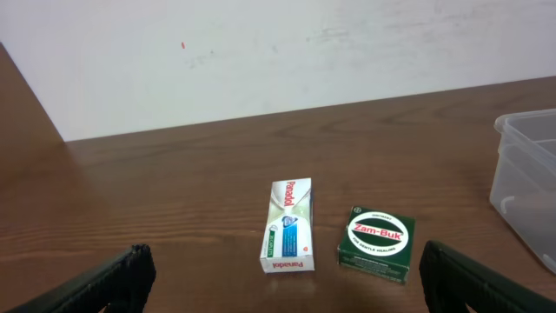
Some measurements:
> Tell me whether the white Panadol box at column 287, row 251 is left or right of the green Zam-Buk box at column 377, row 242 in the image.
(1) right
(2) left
2
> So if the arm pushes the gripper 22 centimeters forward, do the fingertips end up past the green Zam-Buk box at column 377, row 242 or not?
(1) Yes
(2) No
1
